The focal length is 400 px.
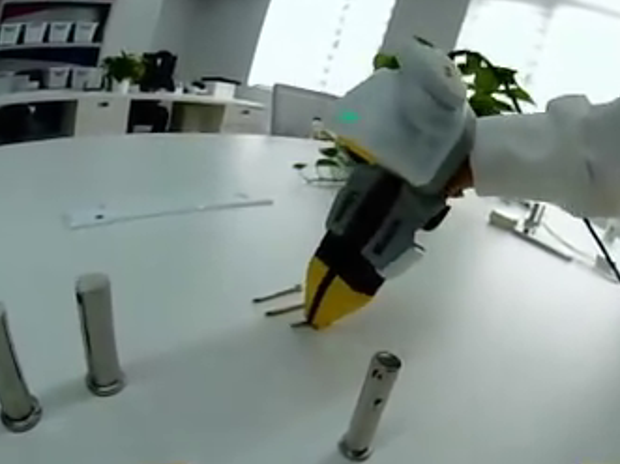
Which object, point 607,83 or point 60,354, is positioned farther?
point 607,83

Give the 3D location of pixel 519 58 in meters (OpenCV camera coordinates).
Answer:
(1.287, -1.195, 2.155)

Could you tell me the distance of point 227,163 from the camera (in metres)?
0.783

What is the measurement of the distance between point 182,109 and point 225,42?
148.5 centimetres

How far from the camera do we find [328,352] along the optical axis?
0.879 feet

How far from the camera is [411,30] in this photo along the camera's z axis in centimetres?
266.8

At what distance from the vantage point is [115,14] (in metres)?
4.082

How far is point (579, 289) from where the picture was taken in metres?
0.537

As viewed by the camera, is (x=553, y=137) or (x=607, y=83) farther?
(x=607, y=83)

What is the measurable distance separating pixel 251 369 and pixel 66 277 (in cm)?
18.7

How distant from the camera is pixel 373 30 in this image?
9.931ft

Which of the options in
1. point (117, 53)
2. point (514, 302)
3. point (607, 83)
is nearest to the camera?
point (514, 302)

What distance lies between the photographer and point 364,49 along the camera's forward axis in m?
3.105

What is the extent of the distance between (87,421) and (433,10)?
309.3 centimetres

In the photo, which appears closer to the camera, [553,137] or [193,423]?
[193,423]

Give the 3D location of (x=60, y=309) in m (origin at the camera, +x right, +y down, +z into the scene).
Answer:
(-0.188, 0.047, 0.249)

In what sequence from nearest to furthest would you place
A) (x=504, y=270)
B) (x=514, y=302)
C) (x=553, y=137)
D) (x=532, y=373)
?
(x=553, y=137) < (x=532, y=373) < (x=514, y=302) < (x=504, y=270)

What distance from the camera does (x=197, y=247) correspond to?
389 mm

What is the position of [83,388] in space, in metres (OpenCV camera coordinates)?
(-0.135, 0.081, 0.189)

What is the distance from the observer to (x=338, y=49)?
3304 millimetres

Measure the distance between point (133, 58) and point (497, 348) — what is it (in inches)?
134.09

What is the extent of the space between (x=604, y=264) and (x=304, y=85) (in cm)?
332.9

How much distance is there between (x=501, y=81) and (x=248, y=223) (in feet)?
2.046
